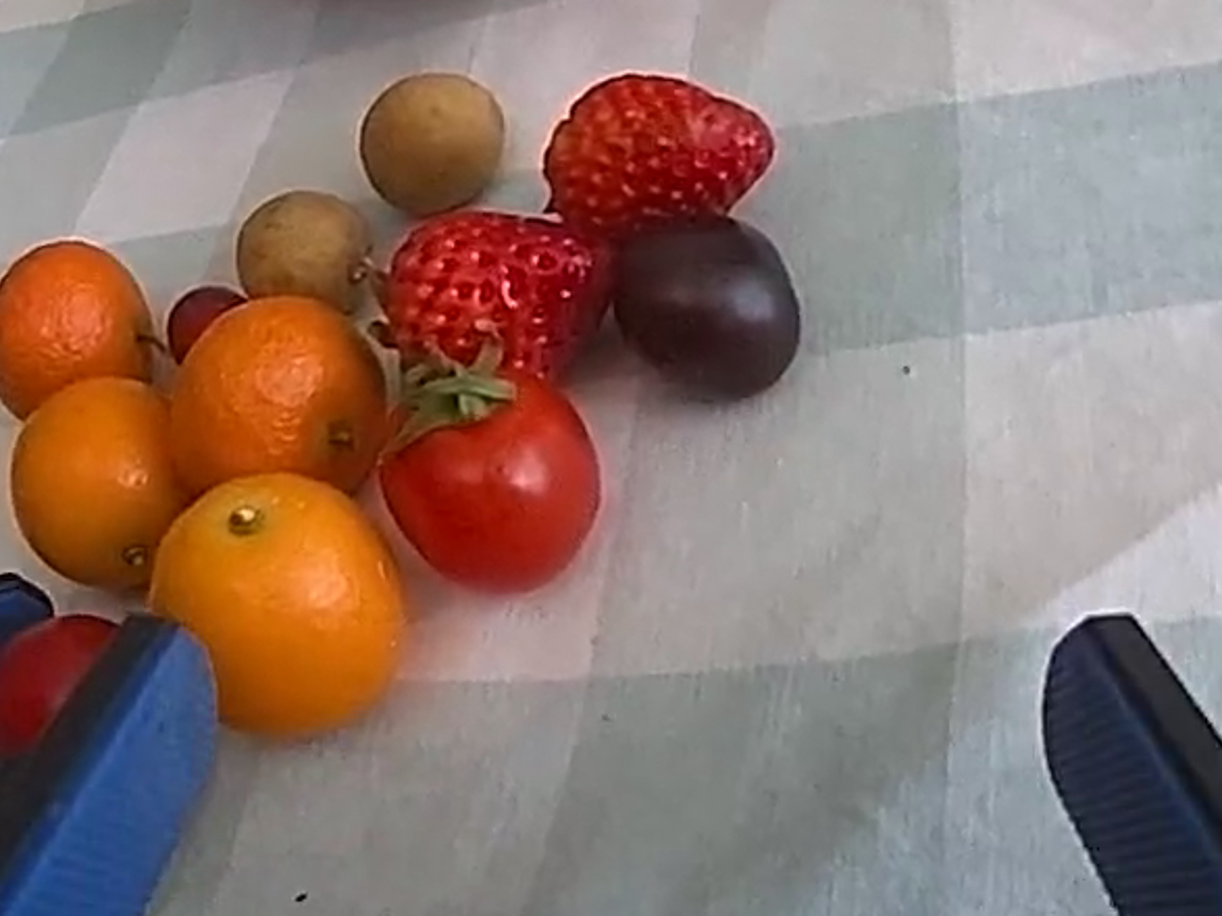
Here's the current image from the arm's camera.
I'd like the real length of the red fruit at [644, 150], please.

Around 0.037m

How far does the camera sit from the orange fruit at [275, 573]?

Around 0.167m

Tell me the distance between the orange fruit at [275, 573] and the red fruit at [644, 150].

Around 0.085m

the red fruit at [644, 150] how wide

Around 0.025m

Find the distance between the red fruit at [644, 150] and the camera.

Around 0.199m

